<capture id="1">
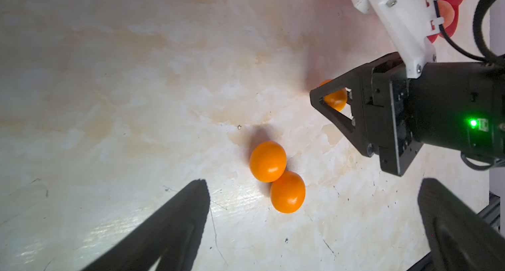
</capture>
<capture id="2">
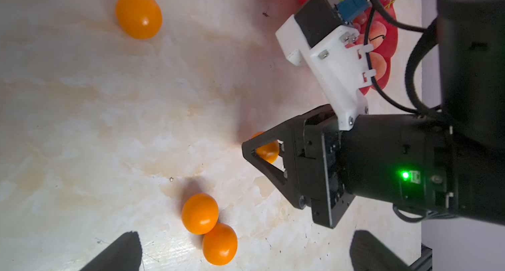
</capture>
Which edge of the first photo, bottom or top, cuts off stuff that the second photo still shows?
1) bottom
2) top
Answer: 2
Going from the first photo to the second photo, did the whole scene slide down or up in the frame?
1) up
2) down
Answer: 2
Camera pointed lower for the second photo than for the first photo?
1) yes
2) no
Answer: 2
